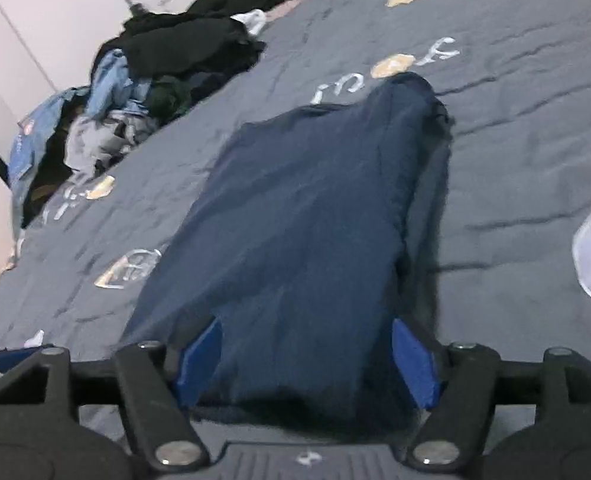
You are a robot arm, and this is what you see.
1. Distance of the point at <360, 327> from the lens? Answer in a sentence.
The picture puts the point at <360, 327> at a depth of 19.5 centimeters.
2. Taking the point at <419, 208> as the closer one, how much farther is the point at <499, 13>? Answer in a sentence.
The difference in camera distance, the point at <499, 13> minus the point at <419, 208>, is 21.9 centimeters.
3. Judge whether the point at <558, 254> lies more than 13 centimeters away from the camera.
yes
